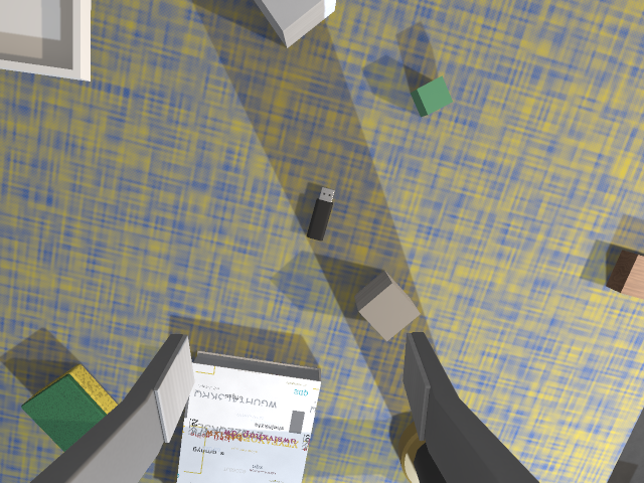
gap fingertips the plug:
10.1 inches
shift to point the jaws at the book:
left 2.6 inches, down 9.3 inches
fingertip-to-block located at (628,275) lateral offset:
right 12.0 inches
